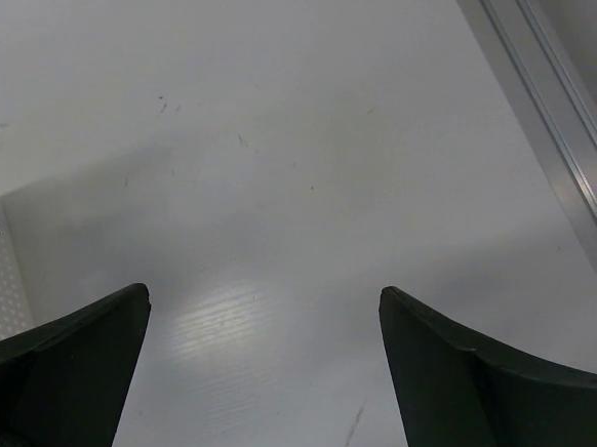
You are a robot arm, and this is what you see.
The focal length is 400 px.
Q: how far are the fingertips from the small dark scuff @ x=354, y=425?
About 23.1 centimeters
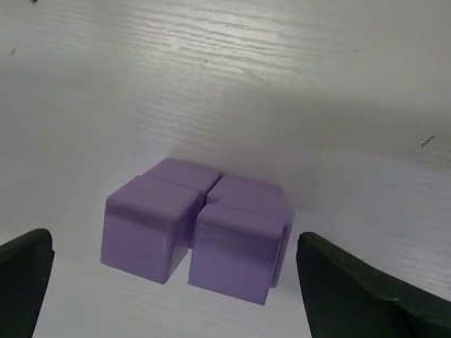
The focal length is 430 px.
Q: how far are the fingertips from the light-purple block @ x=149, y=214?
About 1.5 centimeters
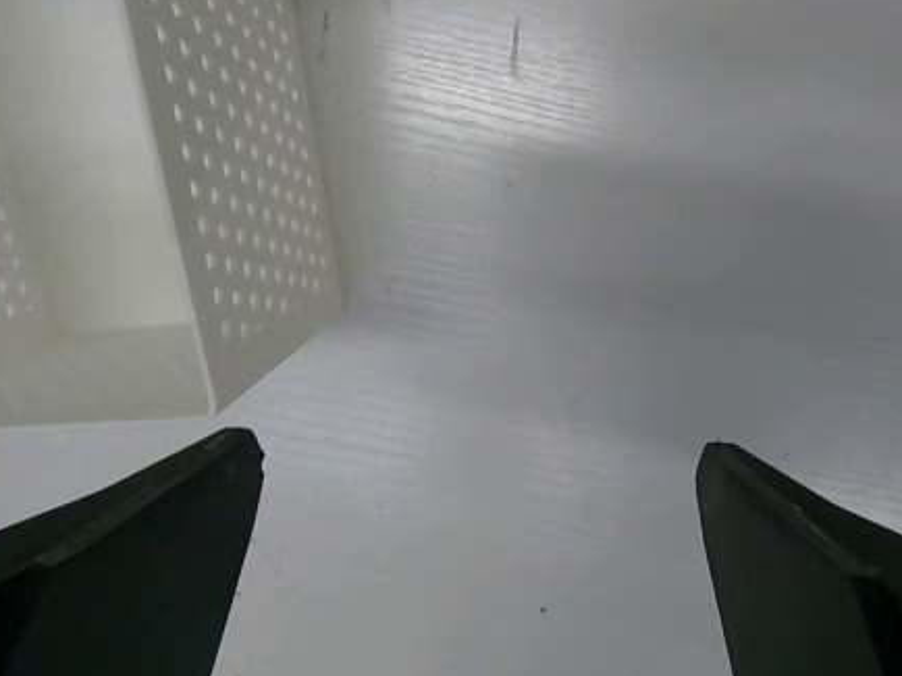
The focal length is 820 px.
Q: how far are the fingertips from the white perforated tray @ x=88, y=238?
About 22.3 centimeters
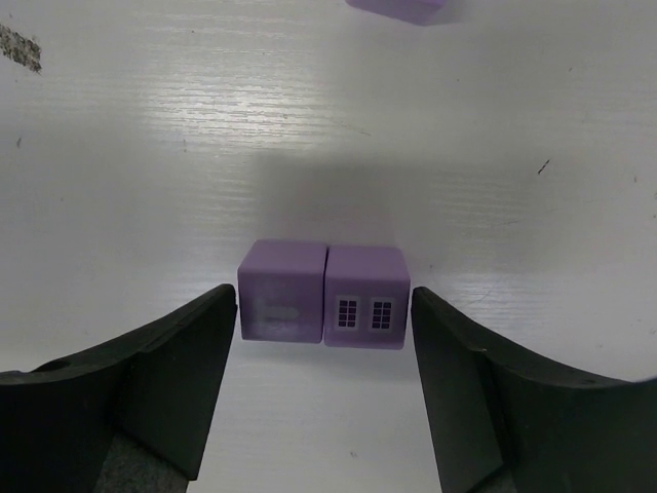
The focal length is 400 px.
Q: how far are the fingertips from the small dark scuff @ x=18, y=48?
About 14.1 centimeters
